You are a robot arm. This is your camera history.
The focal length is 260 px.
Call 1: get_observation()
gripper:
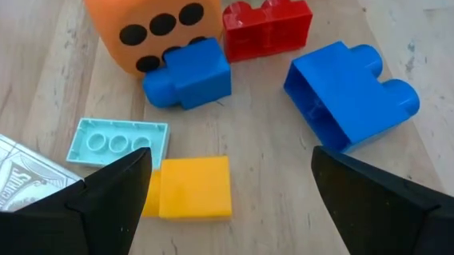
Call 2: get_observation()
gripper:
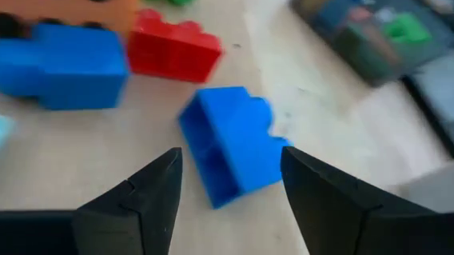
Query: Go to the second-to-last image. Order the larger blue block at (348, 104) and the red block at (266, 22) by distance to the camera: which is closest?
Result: larger blue block
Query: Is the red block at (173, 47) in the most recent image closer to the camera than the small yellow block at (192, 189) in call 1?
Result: nope
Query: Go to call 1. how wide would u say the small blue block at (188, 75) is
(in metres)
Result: 0.042
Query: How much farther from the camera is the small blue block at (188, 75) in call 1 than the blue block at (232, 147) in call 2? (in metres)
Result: 0.032
